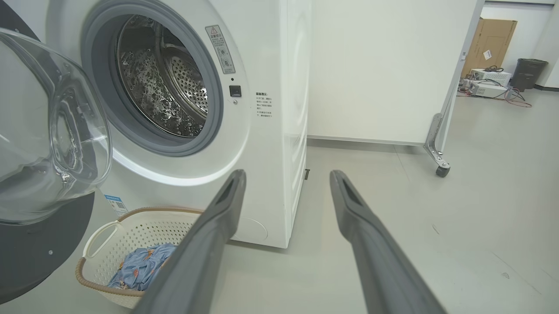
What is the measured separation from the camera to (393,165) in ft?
3.285

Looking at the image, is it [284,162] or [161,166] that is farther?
[161,166]

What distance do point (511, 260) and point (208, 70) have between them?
36.30 inches

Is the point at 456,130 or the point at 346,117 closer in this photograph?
the point at 346,117

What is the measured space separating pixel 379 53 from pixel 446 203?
64.9cm

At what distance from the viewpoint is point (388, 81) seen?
3.026ft

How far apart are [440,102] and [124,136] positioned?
1.196 meters

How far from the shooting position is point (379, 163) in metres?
1.026

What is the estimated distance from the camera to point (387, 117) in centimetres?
99.9

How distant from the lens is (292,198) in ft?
2.031

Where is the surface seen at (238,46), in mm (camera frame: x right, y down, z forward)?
(-66, -207, 352)

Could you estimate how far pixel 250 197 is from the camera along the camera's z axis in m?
0.527

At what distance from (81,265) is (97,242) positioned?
2.53 inches

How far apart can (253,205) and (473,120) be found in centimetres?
173.7

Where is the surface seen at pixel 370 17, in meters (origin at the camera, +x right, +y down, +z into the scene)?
(0.359, -0.597, 0.815)

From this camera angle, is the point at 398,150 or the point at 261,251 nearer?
the point at 261,251

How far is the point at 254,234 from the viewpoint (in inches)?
23.82

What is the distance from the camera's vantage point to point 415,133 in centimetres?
101.6

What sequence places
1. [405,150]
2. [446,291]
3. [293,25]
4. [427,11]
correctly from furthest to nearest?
[405,150] → [427,11] → [446,291] → [293,25]

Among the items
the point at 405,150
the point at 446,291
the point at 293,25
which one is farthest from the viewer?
the point at 405,150

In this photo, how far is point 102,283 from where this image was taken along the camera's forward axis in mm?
502

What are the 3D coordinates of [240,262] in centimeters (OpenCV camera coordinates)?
(-10.8, 26.2, 61.3)

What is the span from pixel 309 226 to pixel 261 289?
25.5 centimetres
